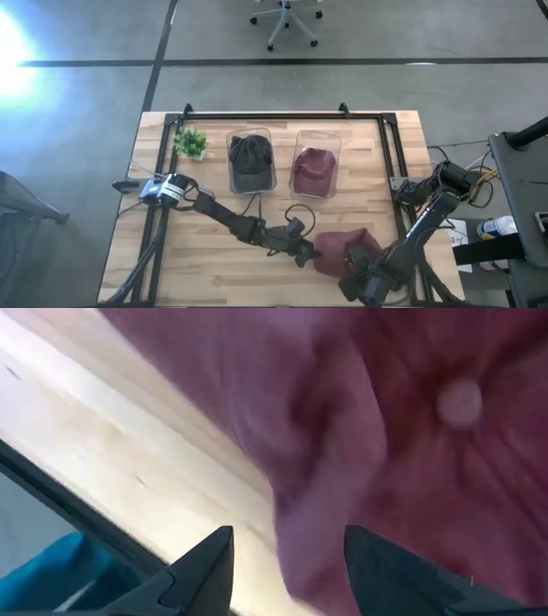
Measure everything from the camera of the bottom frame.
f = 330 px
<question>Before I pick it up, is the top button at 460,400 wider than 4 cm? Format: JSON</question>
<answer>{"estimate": false}</answer>
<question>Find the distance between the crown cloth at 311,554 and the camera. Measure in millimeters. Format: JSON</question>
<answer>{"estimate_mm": 151}</answer>
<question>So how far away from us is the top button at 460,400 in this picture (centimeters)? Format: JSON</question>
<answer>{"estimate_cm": 13.6}</answer>
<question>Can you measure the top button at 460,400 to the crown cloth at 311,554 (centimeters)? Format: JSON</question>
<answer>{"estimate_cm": 9.1}</answer>
